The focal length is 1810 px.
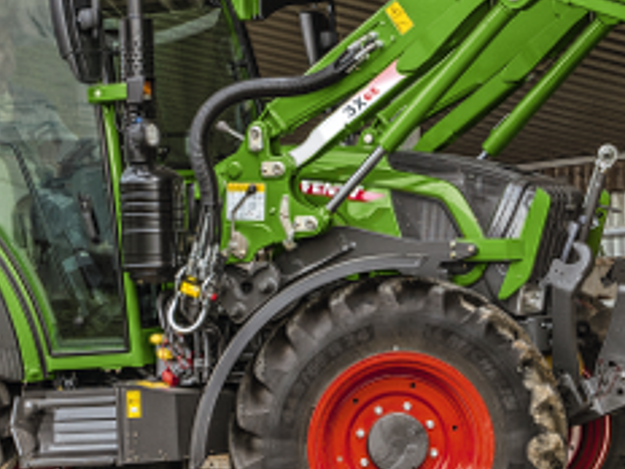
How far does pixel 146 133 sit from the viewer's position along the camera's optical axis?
6.75 m

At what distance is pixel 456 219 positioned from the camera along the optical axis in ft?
22.0

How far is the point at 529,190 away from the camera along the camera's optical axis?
264 inches

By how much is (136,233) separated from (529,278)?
1449 millimetres

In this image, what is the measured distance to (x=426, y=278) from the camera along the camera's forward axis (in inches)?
250

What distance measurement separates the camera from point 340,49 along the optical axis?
6.99 metres

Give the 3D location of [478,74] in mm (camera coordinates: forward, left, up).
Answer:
(6856, -624, 608)

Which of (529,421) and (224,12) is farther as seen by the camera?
(224,12)

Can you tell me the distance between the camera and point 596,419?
700 cm

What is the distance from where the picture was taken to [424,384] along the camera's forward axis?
20.8 ft

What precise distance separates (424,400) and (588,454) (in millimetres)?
1151

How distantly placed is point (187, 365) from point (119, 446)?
0.38 m

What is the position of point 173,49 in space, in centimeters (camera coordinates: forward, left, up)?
(731, 54, 73)

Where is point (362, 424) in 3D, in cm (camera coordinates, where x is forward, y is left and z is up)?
(640, -18, -66)

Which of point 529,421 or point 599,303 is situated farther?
point 599,303

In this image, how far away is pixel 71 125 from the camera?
6.98 meters

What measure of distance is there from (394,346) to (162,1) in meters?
1.93

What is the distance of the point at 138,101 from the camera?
266 inches

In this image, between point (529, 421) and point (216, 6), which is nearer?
point (529, 421)

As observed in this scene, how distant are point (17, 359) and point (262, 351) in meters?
0.92

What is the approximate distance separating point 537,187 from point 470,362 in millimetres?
906
